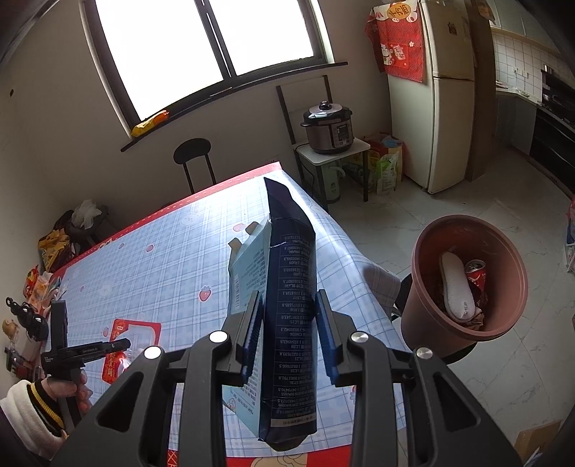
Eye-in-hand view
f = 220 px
**Question:** Where in the image do you see any package, and how far from the camera (in cm)?
**Answer:** 135,329, 33.6 centimetres

**Question:** Compute the depth of the surface at 146,102 in camera coordinates. (in cm) Tell me briefly.
**Answer:** Somewhere near 100.6 centimetres.

**Question:** Give the depth of the surface at 249,65 relative to the camera. (in cm) Tell me briefly.
**Answer:** Around 111.8 centimetres.

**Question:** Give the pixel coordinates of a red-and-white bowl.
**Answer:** I can't see the red-and-white bowl here.

**Question:** Quick one: the surface at 175,233 or the black stool at 192,153, which is farther out from the camera? Tell me briefly.
**Answer:** Farther: the black stool at 192,153

**Question:** distance between the surface at 255,68 and the pressure cooker at 329,126 (cm)? Tell me briefly.
**Answer:** Estimated: 70.5 centimetres.

